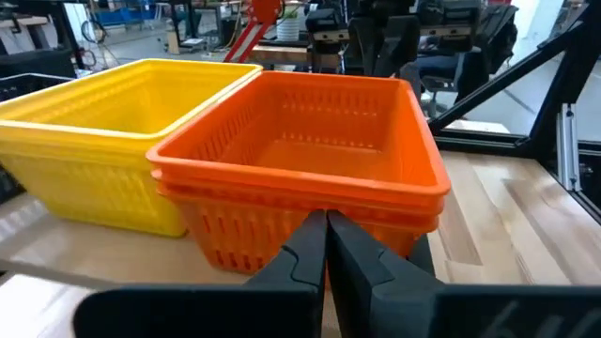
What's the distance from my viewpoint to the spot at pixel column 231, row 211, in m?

0.129 m

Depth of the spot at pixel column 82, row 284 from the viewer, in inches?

6.5 in

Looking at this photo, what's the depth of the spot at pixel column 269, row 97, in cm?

26.1 cm

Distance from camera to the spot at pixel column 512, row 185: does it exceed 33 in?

no

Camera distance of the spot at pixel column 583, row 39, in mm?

483 mm

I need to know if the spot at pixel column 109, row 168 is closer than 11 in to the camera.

yes

